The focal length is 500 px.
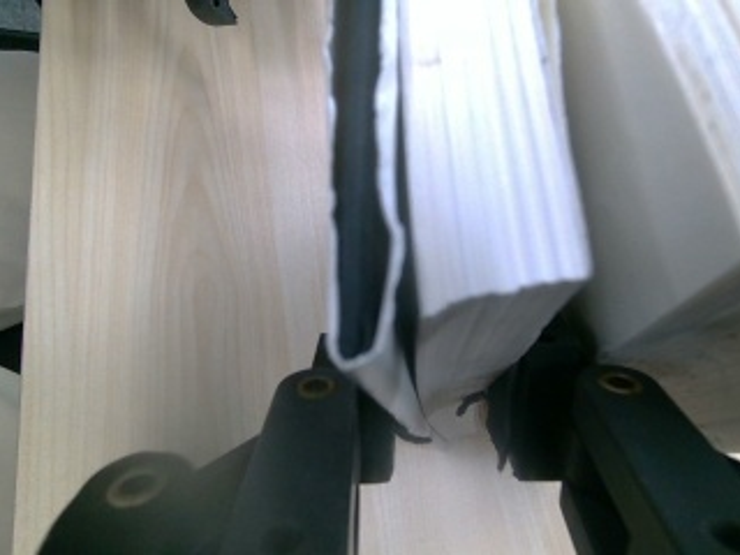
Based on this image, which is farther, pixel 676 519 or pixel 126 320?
pixel 126 320

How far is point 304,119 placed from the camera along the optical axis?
0.271m

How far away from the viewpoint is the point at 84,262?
0.750ft

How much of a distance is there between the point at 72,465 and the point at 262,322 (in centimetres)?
9.2

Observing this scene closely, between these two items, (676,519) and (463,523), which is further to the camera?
(463,523)

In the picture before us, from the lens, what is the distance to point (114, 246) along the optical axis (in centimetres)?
23.3

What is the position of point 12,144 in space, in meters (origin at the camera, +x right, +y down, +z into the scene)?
(-0.224, -0.083, 0.322)

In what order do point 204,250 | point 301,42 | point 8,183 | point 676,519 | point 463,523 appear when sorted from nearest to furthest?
point 676,519 < point 463,523 < point 204,250 < point 301,42 < point 8,183

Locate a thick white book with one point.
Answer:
(482, 218)

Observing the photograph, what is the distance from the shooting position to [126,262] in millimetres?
231

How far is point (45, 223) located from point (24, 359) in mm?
62

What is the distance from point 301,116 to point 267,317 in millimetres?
112

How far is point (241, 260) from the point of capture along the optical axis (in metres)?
0.239

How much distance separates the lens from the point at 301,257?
0.801 ft

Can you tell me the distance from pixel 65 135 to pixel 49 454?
14.8cm

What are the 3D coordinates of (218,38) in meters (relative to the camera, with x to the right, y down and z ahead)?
(-0.083, -0.132, 0.280)

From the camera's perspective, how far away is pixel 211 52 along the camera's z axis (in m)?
0.276

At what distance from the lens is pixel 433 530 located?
214mm
